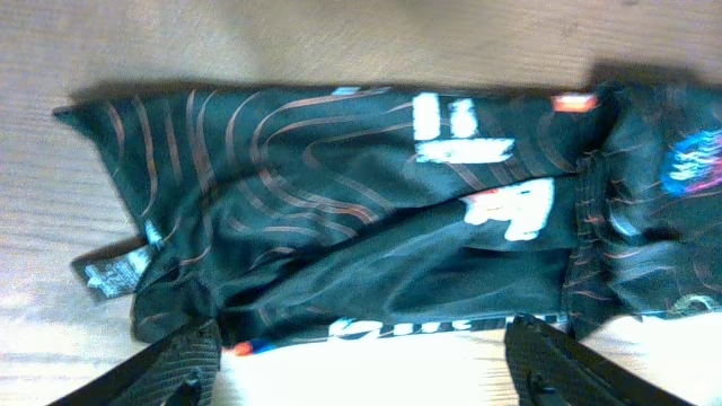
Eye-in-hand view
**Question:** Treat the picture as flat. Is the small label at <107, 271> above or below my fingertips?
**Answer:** above

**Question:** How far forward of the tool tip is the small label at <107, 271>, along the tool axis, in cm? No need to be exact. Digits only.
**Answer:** 10

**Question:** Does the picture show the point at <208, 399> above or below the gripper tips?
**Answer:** below

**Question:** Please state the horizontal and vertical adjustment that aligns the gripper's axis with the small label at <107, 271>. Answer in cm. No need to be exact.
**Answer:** 15 left and 5 down

